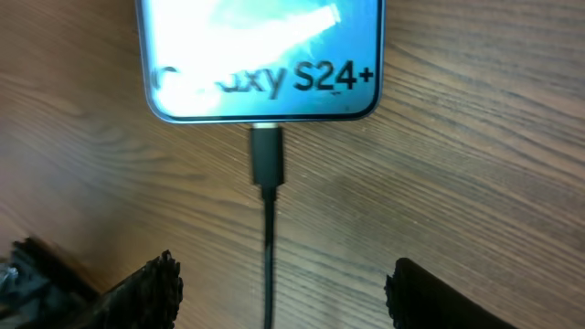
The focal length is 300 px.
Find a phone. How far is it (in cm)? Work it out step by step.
Position in the image: (252, 60)
Endpoints: (143, 61), (382, 61)
Size in the image = 382 - 143 = 239 px
Real size ≈ 7.5 cm
Depth = focal length · real size / size in the image = 300 · 7.5 / 239 = 9.4 cm
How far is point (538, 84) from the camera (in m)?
0.189
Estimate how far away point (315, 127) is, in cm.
24.4
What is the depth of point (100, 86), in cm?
32.9
